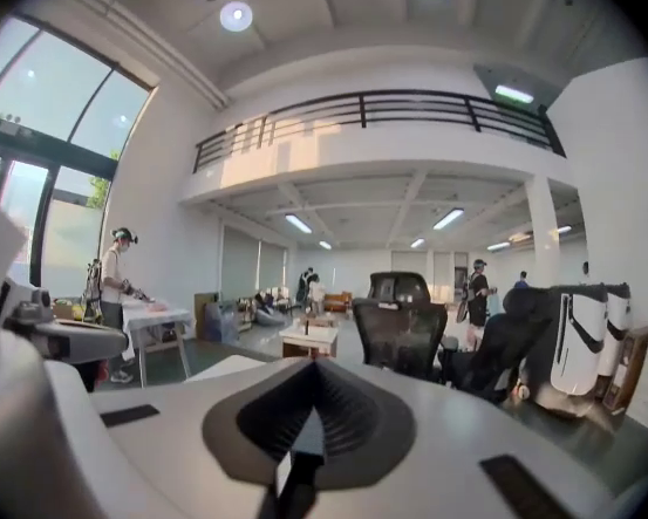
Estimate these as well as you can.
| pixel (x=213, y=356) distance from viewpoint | 2.39 m |
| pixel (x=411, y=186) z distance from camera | 2.51 m |
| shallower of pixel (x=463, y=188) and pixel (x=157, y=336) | Pixel (x=157, y=336) |
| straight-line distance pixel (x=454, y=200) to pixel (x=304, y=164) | 2.93 m |
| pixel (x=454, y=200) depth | 2.97 m |
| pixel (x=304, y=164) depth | 1.98 m |
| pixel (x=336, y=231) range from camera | 5.16 m |
